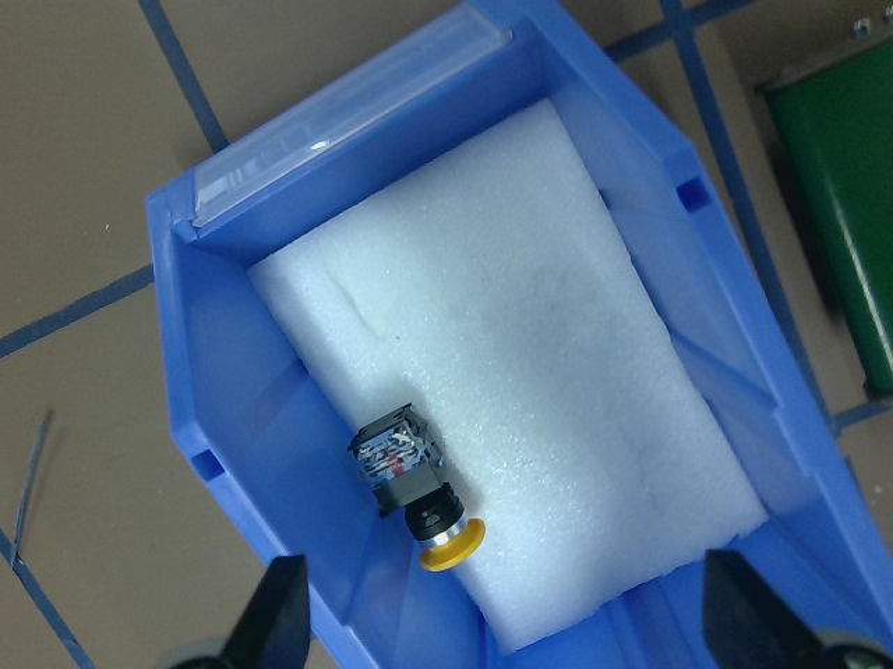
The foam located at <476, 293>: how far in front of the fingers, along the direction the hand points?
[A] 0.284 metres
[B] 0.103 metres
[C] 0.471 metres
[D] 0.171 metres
[D] 0.171 metres

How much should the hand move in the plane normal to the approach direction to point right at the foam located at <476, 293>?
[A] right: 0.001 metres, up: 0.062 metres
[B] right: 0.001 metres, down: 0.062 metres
[A] right: 0.001 metres, up: 0.062 metres

